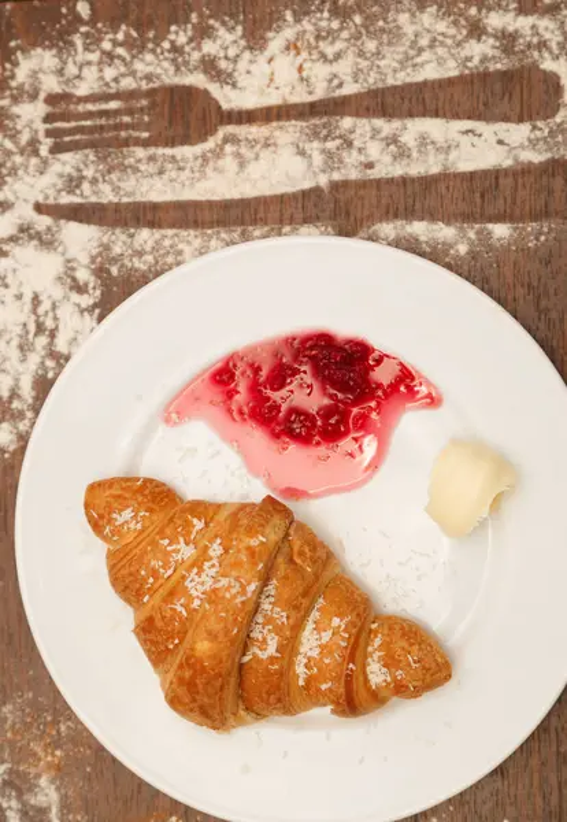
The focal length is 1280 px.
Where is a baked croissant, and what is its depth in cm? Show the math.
Pixel: (249, 608)
Edges: (85, 510), (414, 696)
Apparent span = sqrt((414 - 85)^2 + (696 - 510)^2) = 378 px
Physical span ≈ 13.5 cm
Depth = focal length * physical span / apparent span = 1280 * 13.5 / 378 = 45.7 cm
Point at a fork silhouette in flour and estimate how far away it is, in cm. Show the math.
Pixel: (208, 115)
Edges: (44, 123), (558, 91)
Apparent span = sqrt((558 - 44)^2 + (123 - 91)^2) = 515 px
Physical span ≈ 20.1 cm
Depth = focal length * physical span / apparent span = 1280 * 20.1 / 515 = 50.0 cm
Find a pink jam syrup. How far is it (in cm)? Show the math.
Pixel: (307, 408)
Edges: (165, 411), (438, 403)
Apparent span = sqrt((438 - 165)^2 + (411 - 403)^2) = 273 px
Physical span ≈ 10.3 cm
Depth = focal length * physical span / apparent span = 1280 * 10.3 / 273 = 48.3 cm
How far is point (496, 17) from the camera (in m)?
0.485
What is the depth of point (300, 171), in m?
0.494
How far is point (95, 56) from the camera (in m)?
0.504
